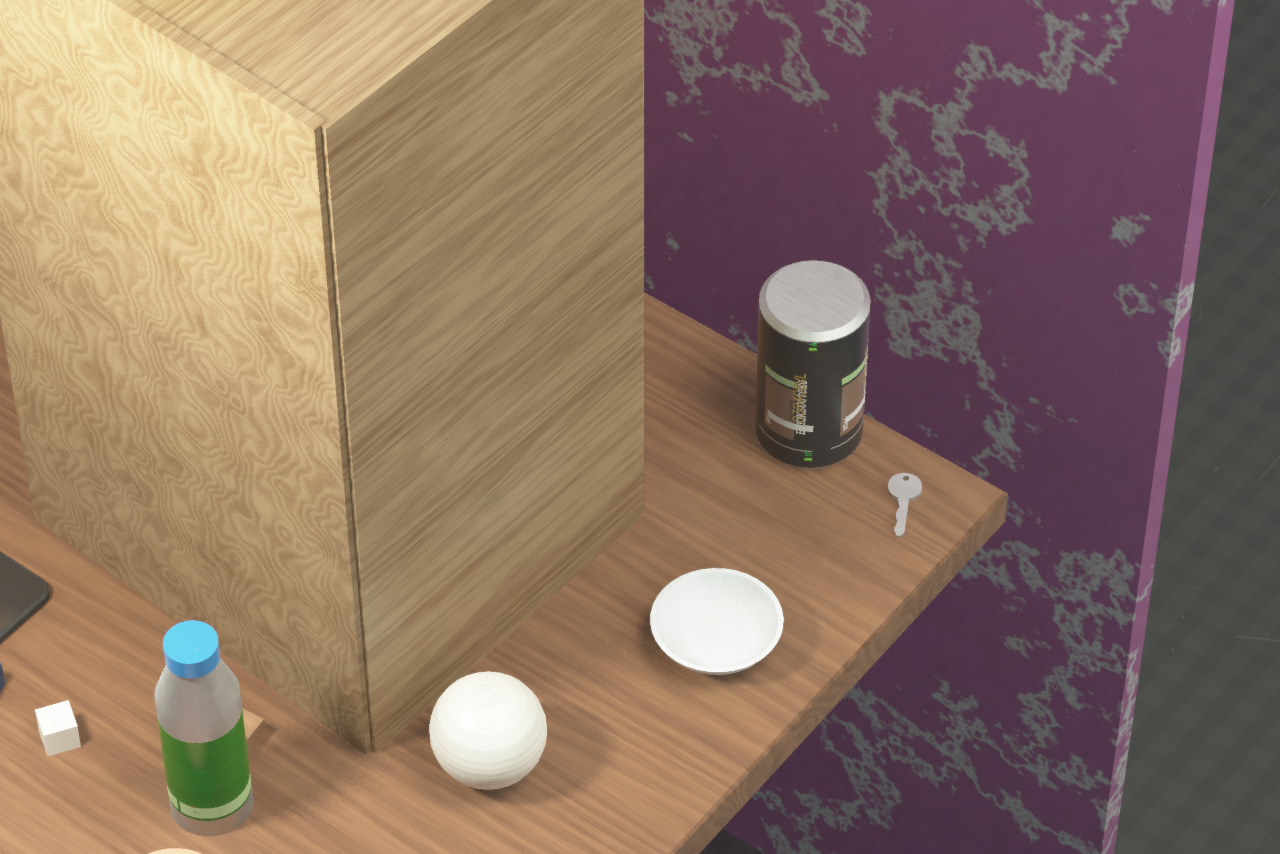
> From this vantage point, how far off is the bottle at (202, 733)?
7.6ft
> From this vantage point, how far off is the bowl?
8.1ft
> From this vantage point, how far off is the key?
8.3ft
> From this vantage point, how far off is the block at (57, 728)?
7.9ft
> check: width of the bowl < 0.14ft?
No
